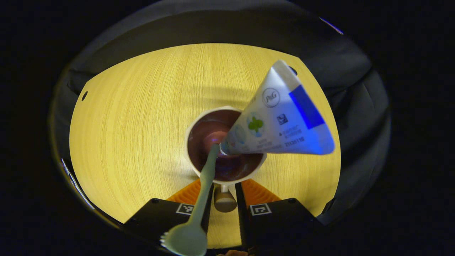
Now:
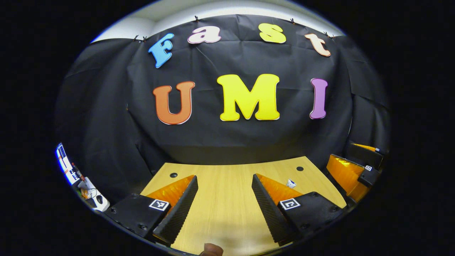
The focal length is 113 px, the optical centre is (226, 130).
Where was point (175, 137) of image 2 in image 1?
hidden
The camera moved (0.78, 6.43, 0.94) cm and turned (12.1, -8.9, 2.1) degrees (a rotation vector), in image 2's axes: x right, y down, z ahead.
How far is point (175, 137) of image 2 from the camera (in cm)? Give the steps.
Same point in image 1: hidden, so can't triangulate
Estimated depth ≈ 36.3 cm
